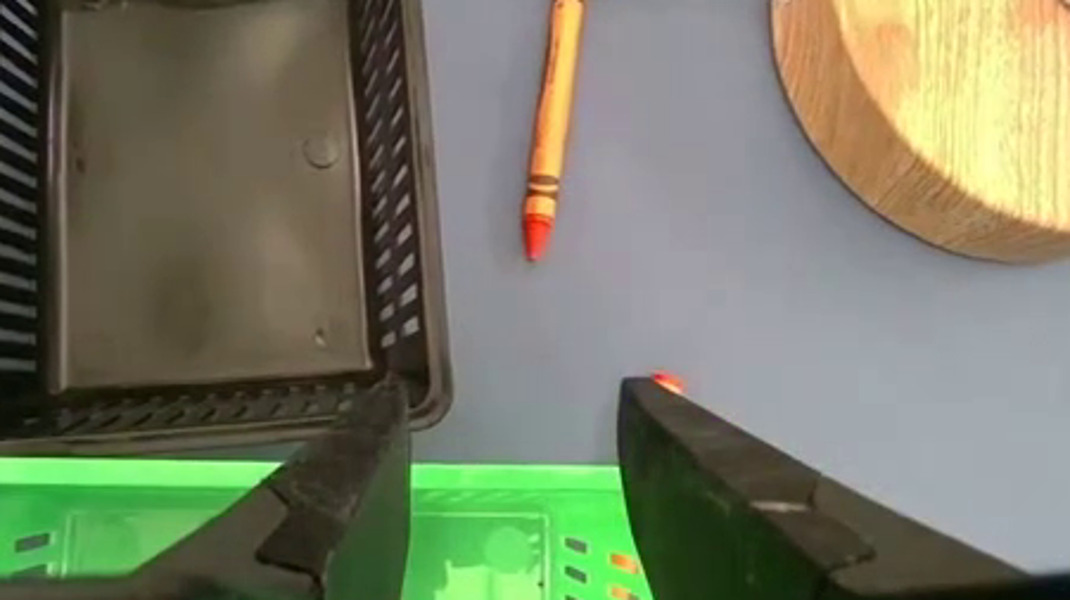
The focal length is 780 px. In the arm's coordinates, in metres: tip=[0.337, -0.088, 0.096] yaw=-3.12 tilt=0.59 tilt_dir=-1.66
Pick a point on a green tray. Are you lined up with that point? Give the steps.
Green tray: at (489, 549)
Going straight down, the gripper lands at: (448, 450)
Offset right in the picture ≈ 0.011 m
Offset up in the picture ≈ -0.025 m
Picture right, in the arm's axes = (cos(yaw), sin(yaw)) = (cos(-3.12), sin(-3.12)) = (-1.000, -0.022)
Picture up, in the arm's axes = (-sin(yaw), cos(yaw)) = (0.022, -1.000)
Move = offset right × picture right + offset up × picture up = 0.011 × (-1.000, -0.022) + (-0.025) × (0.022, -1.000) = (-0.012, 0.025) m
Goal = tip + move = (0.337, -0.088) + (-0.012, 0.025) = (0.325, -0.063) m
Distance to move = √((-0.012)² + 0.025²) = 0.028 m
Lined up (within 0.02 m)? 0.028 ≥ 0.02, so no
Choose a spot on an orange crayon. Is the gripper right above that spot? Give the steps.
Orange crayon: at (553, 98)
Going straight down, the gripper lands at: (448, 450)
Offset right in the picture ≈ 0.029 m
Offset up in the picture ≈ 0.098 m
Picture right, in the arm's axes = (cos(yaw), sin(yaw)) = (cos(-3.12), sin(-3.12)) = (-1.000, -0.022)
Picture up, in the arm's axes = (-sin(yaw), cos(yaw)) = (0.022, -1.000)
Move = offset right × picture right + offset up × picture up = 0.029 × (-1.000, -0.022) + 0.098 × (0.022, -1.000) = (-0.027, -0.099) m
Goal = tip + move = (0.337, -0.088) + (-0.027, -0.099) = (0.310, -0.187) m
Distance to move = √((-0.027)² + (-0.099)²) = 0.103 m
Lined up (within 0.02 m)? 0.103 ≥ 0.02, so no
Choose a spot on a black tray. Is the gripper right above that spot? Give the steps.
Black tray: at (157, 155)
Going straight down, the gripper lands at: (448, 450)
Offset right in the picture ≈ -0.081 m
Offset up in the picture ≈ 0.079 m
Picture right, in the arm's axes = (cos(yaw), sin(yaw)) = (cos(-3.12), sin(-3.12)) = (-1.000, -0.022)
Picture up, in the arm's axes = (-sin(yaw), cos(yaw)) = (0.022, -1.000)
Move = offset right × picture right + offset up × picture up = -0.081 × (-1.000, -0.022) + 0.079 × (0.022, -1.000) = (0.083, -0.077) m
Goal = tip + move = (0.337, -0.088) + (0.083, -0.077) = (0.420, -0.165) m
Distance to move = √(0.083² + (-0.077)²) = 0.113 m
Lined up (within 0.02 m)? 0.113 ≥ 0.02, so no
